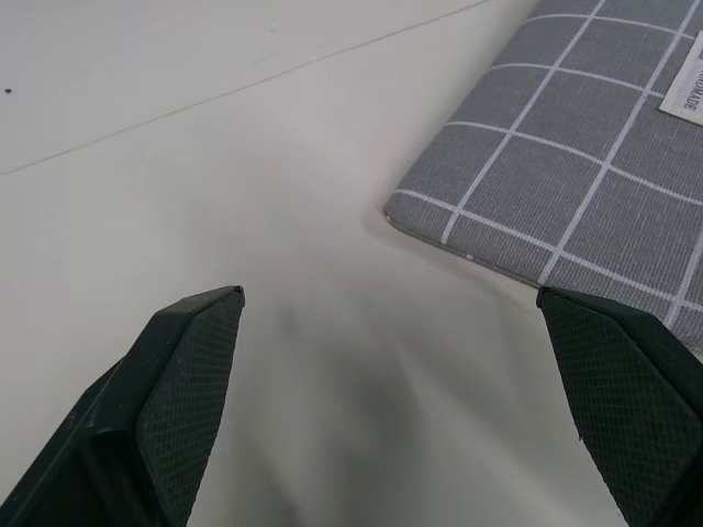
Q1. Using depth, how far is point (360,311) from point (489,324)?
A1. Somewhere around 4.0 centimeters.

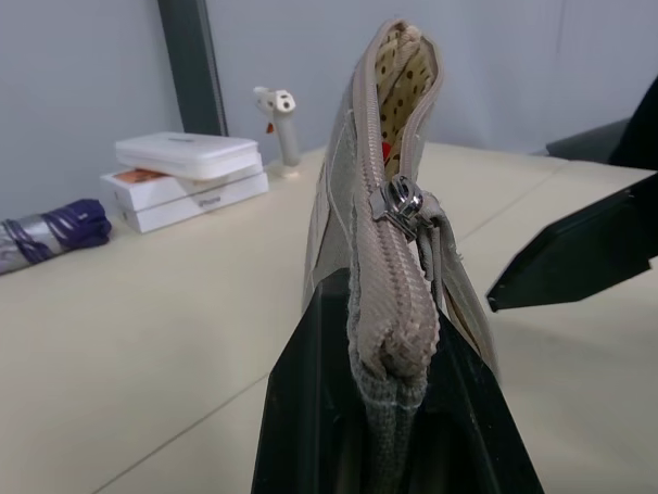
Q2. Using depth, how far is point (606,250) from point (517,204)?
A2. Somewhere around 35.1 centimeters.

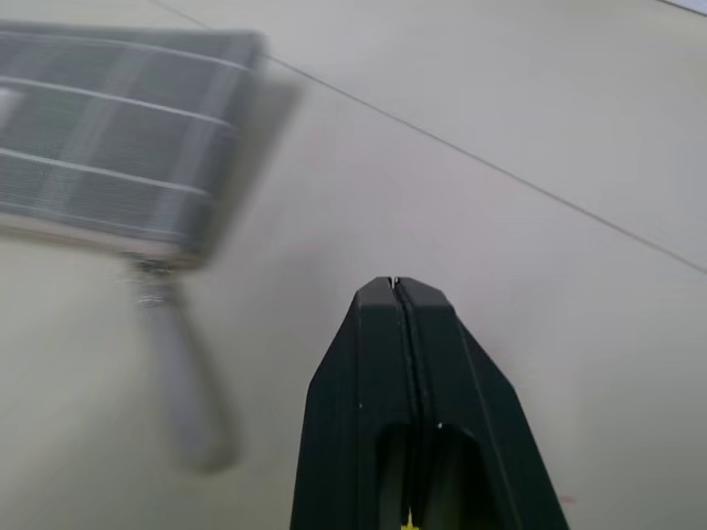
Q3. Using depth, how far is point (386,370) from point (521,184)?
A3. Somewhere around 16.7 centimeters.

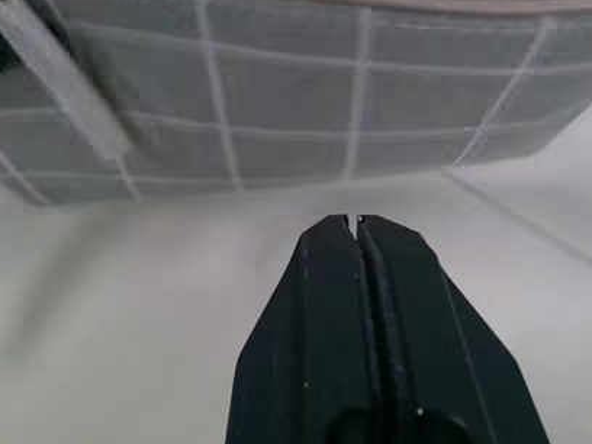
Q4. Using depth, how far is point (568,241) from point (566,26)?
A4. Somewhere around 12.9 centimeters.

